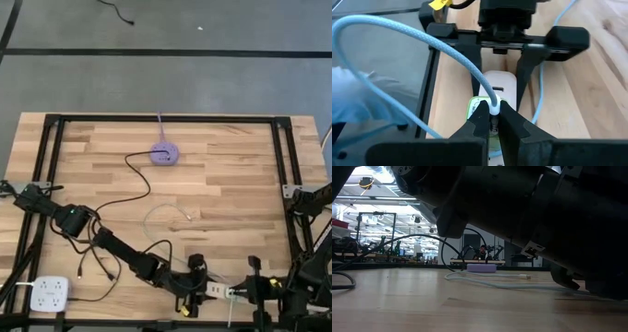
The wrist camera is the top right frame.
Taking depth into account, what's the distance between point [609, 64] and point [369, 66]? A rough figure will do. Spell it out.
One hundred fifty-nine centimetres
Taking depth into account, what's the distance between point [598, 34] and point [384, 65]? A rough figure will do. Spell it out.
One hundred forty-six centimetres
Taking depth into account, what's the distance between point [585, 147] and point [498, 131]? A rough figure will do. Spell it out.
Six centimetres
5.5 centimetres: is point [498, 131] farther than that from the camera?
Yes
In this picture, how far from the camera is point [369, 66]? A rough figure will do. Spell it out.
One hundred thirty centimetres
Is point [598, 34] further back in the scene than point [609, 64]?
Yes
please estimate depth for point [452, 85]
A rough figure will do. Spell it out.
Twenty-two centimetres
